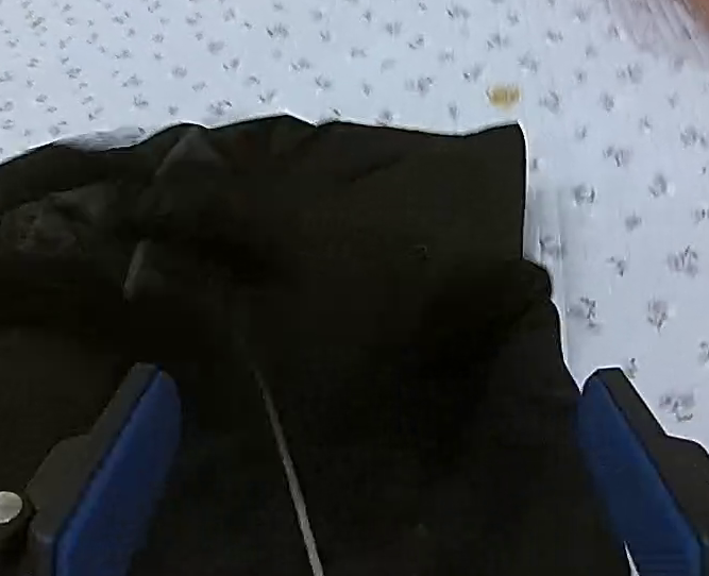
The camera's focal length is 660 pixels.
> From this vantage point, how far off is the surface at column 407, row 1? Give it in millimeters. Answer in a sentence.
That's 550 millimeters.
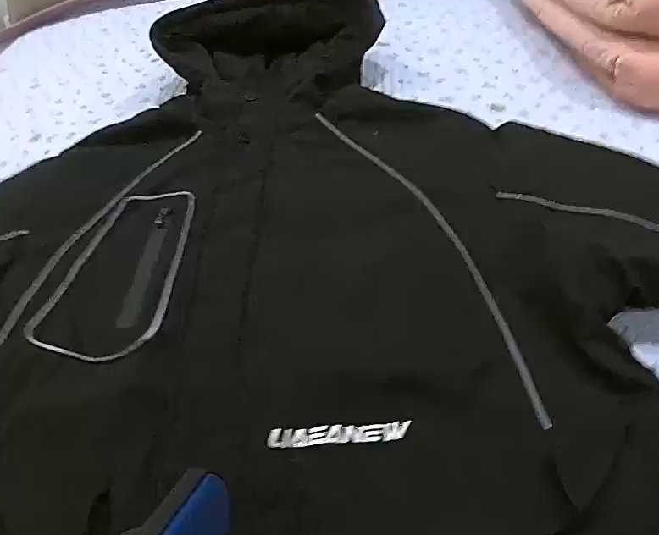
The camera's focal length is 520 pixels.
> From this vantage point, how far off is the surface at column 563, row 446? Give it in millimeters. Answer in a sentence.
That's 240 millimeters.
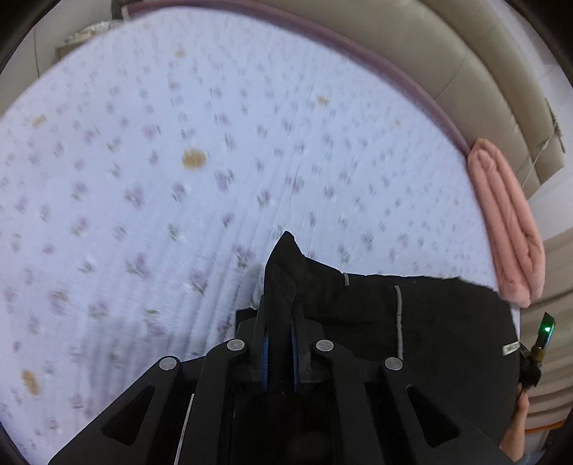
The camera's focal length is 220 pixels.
> From this vantage point, how far off is the surface at column 293, row 139? Give it in millimeters. Answer in a sentence.
That's 222 millimeters.
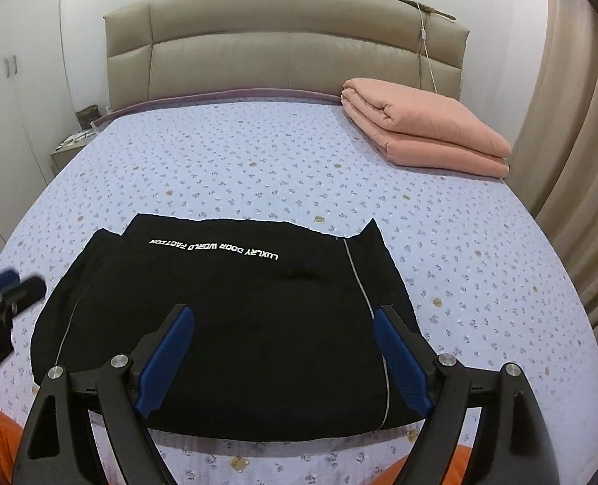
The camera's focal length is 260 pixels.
> From this vantage point, how far off is the surface at column 334, row 217? Give it in millimeters. Answer in a sentence.
That's 555 millimeters.
